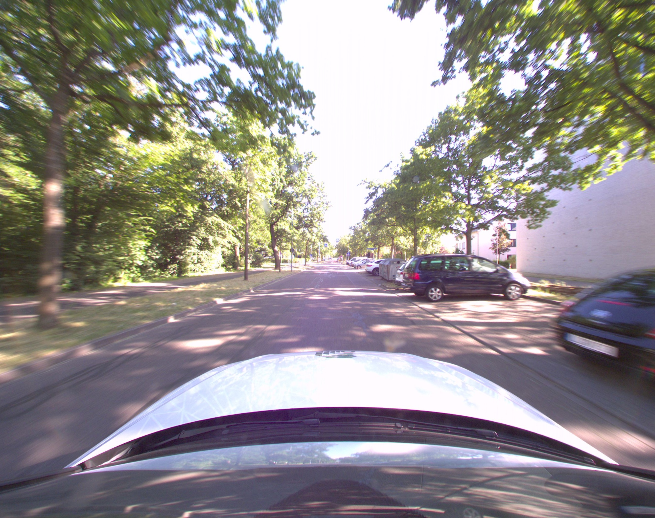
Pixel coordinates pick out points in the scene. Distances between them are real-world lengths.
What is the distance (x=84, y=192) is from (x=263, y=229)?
38258mm

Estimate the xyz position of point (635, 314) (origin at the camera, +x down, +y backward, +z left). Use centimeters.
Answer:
(63, -277, -343)

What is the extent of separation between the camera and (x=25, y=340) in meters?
4.46

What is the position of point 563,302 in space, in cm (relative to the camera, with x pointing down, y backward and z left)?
(68, -378, -356)

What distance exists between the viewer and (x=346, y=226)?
2137 inches

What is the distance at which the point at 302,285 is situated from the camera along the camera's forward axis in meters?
15.1

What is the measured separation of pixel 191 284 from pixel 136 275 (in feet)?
18.8

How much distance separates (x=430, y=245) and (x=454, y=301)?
67868 millimetres

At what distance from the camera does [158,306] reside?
26.1 ft

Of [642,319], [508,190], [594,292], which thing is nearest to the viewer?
[642,319]

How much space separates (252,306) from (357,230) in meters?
42.8

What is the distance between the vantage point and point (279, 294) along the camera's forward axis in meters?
11.5

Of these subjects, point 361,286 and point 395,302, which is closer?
point 395,302

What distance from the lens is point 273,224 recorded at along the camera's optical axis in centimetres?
3461

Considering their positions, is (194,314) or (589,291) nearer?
(589,291)

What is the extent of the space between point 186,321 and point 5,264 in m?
10.5

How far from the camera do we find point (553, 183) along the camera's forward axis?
13.9m

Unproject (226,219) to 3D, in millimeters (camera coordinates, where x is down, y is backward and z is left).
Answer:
(-3873, -25504, 11020)

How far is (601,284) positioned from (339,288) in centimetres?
1027

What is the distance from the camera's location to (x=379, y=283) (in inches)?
612

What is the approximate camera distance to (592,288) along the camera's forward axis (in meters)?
3.48

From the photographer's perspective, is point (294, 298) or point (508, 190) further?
point (508, 190)

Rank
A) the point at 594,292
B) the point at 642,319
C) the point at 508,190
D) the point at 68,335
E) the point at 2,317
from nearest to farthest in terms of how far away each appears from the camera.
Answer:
the point at 642,319 → the point at 594,292 → the point at 68,335 → the point at 2,317 → the point at 508,190
